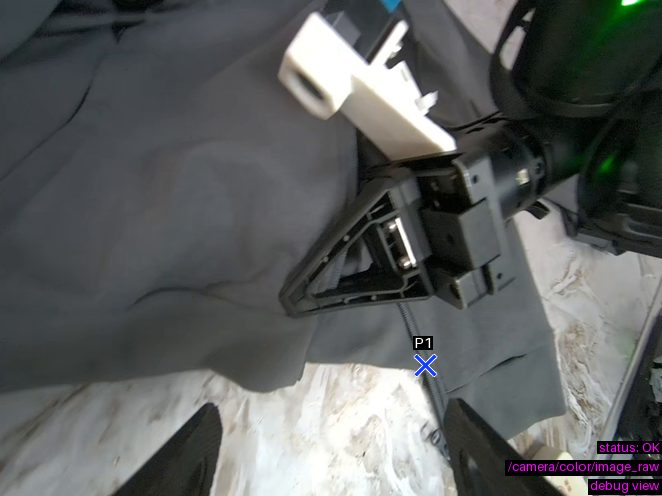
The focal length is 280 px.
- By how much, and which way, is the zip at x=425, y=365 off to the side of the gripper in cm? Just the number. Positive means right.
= 7.8
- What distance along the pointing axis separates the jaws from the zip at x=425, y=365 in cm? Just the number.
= 10.4
